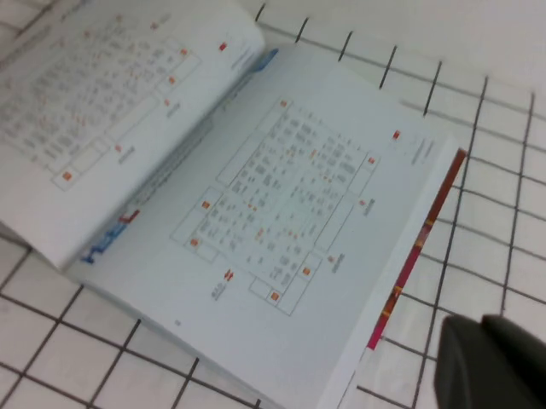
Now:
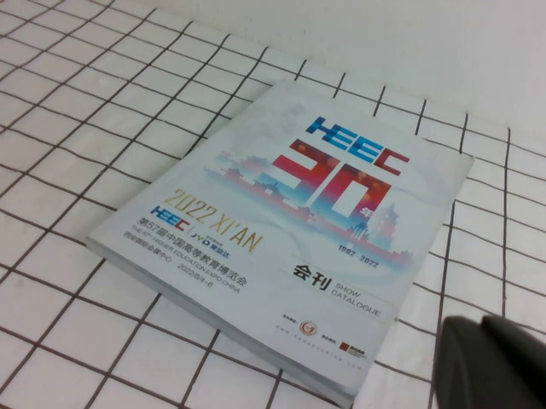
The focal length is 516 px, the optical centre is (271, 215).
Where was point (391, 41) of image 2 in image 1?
out of view
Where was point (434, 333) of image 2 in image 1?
[421, 352]
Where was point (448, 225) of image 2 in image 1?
[449, 222]
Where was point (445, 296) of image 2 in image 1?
[439, 309]
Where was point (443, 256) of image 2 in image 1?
[441, 261]
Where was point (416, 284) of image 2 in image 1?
[407, 295]
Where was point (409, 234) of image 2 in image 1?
[404, 238]
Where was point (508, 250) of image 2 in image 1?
[514, 249]
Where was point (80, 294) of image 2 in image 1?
[64, 319]
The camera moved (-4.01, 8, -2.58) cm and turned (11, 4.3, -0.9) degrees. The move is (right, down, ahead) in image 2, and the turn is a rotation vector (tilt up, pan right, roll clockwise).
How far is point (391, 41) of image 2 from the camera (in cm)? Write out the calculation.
Same point in image 1: out of view, so can't triangulate
Depth by eye ≈ 54.8 cm
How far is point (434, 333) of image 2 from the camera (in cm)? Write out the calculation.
Same point in image 1: (421, 352)
Lens distortion: small
Without the rotation = (421, 352) rotated by (-11, -4.3, 0.9) degrees = (386, 464)
Shift in y = 464 - 333 = 131 px
Pixels from centre = 464 - 215 = 249 px
Depth = (focal length · move down - pixels from centre · move ahead) / shift = (516 · 8 - 249 · (-2.58)) / 131 = (4128 - (-642.42)) / 131 = 4770.42 / 131 = 36.4 cm
